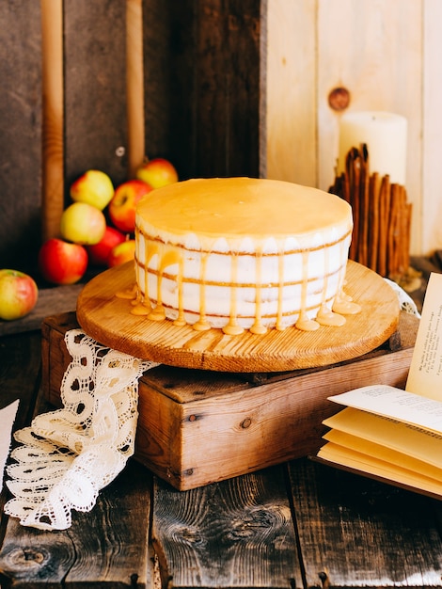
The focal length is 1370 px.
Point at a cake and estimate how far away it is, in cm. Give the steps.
Position in the image: (243, 255)
Endpoints: (135, 251), (346, 261)
Size in pixels = sqrt((346 - 135)**2 + (261 - 251)**2) = 211 px
True size ~ 18.5 cm
Distance from the camera = focal length * true size / size in pixels = 1370 * 18.5 / 211 = 120.1 cm
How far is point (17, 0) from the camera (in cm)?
152.1
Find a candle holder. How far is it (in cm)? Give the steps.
Position in the image: (375, 216)
Endpoints: (353, 148), (398, 281)
Size in pixels = sqrt((398 - 353)**2 + (281 - 148)**2) = 140 px
True size ~ 16.6 cm
Distance from the camera = focal length * true size / size in pixels = 1370 * 16.6 / 140 = 162.4 cm
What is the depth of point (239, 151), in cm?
158.3
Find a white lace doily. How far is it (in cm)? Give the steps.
Position in the image: (76, 437)
Endpoints: (31, 525), (119, 352)
Size in pixels = sqrt((119 - 31)**2 + (525 - 352)**2) = 194 px
True size ~ 17.0 cm
Distance from the camera = focal length * true size / size in pixels = 1370 * 17.0 / 194 = 120.1 cm
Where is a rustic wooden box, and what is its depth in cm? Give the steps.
Position in the image: (234, 408)
Endpoints: (54, 403), (403, 386)
Size in pixels = sqrt((403 - 54)**2 + (403 - 386)**2) = 349 px
True size ~ 30.5 cm
Distance from the camera = focal length * true size / size in pixels = 1370 * 30.5 / 349 = 119.7 cm
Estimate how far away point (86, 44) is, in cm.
160.6
